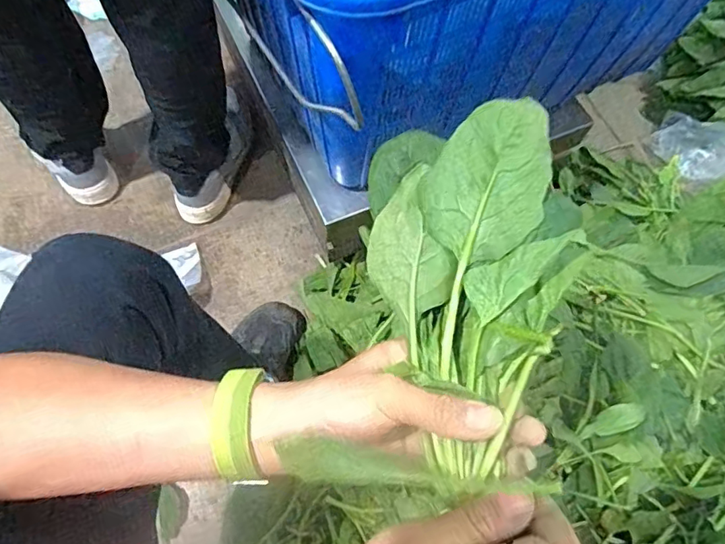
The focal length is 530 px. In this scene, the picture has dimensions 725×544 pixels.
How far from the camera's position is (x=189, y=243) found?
96.6 cm

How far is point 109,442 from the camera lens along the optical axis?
318 millimetres

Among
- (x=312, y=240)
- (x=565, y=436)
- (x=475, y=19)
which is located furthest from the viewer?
(x=312, y=240)

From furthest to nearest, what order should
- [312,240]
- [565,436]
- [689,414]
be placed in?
[312,240] > [689,414] > [565,436]

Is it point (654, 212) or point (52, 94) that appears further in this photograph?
point (654, 212)

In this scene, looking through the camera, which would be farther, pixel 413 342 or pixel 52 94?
pixel 52 94

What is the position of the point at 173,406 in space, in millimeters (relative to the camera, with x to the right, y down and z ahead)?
(-115, 82, 322)

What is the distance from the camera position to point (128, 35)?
2.111 feet

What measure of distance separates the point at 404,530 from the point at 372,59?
0.435m

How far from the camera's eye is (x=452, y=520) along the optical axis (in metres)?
0.274

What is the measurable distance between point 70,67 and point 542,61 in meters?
0.657

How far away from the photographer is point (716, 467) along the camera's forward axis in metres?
0.770

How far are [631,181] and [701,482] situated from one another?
0.541m

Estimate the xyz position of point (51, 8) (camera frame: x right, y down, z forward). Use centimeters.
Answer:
(-37.6, -31.9, 64.2)

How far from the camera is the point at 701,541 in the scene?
73.2 cm

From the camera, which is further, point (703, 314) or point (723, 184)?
point (723, 184)

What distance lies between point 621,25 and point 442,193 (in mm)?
560

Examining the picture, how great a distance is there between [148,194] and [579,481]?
85.6cm

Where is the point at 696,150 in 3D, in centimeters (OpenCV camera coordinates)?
(67.5, -24.5, 107.1)

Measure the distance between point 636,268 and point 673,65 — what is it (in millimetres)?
584

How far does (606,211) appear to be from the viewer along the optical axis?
92.0 centimetres

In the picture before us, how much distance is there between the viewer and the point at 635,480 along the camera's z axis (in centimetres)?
72.2

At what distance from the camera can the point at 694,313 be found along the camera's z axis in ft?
2.665
